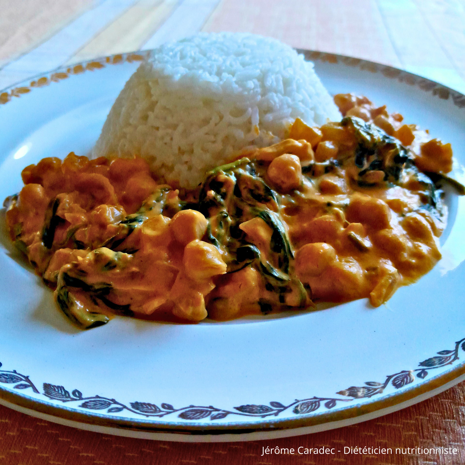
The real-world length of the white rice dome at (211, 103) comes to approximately 10 centimeters.
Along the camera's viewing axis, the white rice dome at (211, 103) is 29 centimeters out.
